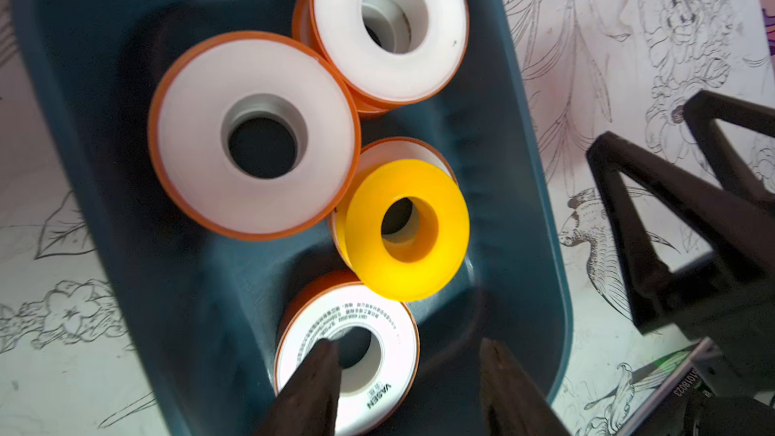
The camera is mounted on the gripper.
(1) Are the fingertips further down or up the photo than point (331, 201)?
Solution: Down
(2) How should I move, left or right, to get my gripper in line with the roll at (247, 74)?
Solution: Left
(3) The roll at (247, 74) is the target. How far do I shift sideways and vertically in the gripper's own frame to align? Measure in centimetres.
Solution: Left: 5.8 cm and up: 6.3 cm
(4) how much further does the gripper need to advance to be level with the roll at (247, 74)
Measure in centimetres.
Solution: 5.7 cm
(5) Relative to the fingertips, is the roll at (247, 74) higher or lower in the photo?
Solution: Higher
